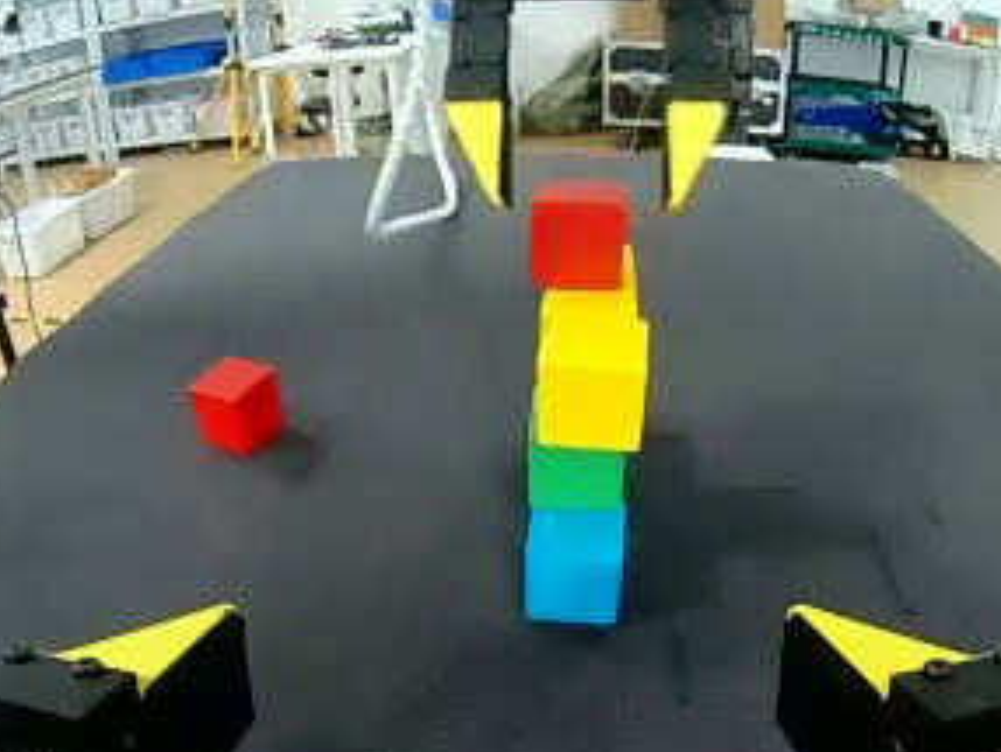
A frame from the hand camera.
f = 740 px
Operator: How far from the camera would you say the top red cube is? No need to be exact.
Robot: 23 centimetres
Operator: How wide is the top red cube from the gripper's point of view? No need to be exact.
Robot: 3 centimetres
